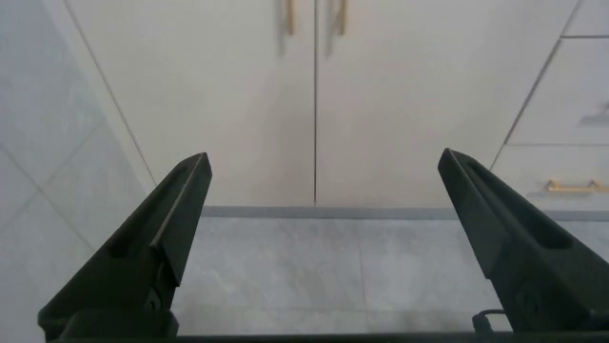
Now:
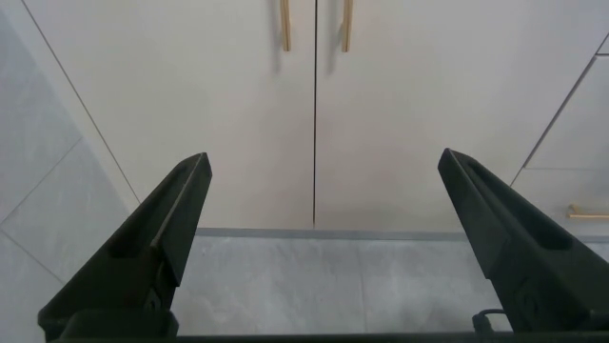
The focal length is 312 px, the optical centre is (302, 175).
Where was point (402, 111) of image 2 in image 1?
[394, 91]
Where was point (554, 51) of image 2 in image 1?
[525, 34]
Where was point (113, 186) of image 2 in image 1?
[131, 164]
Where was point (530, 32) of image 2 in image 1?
[503, 17]
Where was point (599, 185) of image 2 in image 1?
[576, 161]
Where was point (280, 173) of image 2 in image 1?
[284, 151]
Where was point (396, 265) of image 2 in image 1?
[392, 241]
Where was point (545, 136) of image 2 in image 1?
[523, 114]
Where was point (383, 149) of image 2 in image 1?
[377, 126]
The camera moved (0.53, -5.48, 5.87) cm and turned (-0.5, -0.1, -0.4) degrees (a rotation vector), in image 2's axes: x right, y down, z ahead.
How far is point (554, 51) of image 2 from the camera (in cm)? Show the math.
Same point in image 1: (525, 34)
Lens distortion: small
Without the rotation = (525, 34) rotated by (0.5, 0.1, 0.4) degrees = (528, 32)
Shift in x = 528 - 554 = -26 px
Pixels from centre = 528 - 302 = 226 px
Depth = (focal length * move right - pixels from centre * move ahead) / shift = (312 * 0.53 - 226 * 5.87) / (-26) = (165.36 - 1326.62) / (-26) = -1161.26 / (-26) = 44.7 cm
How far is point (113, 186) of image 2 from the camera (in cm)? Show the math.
Same point in image 1: (131, 164)
Lens distortion: small
Without the rotation = (131, 164) rotated by (0.5, 0.1, 0.4) degrees = (132, 160)
Shift in y = 160 - 186 = -26 px
Pixels from centre = 160 - 175 = -15 px
Depth = (focal length * move down - pixels from centre * move ahead) / shift = (312 * (-5.48) - (-15) * 5.87) / (-26) = (-1709.76 - (-88.05)) / (-26) = -1621.71 / (-26) = 62.4 cm
